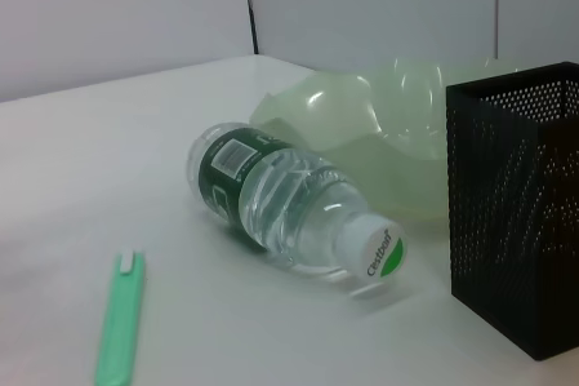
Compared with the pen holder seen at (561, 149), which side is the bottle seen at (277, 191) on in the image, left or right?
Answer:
left
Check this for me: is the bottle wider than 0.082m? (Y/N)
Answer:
N
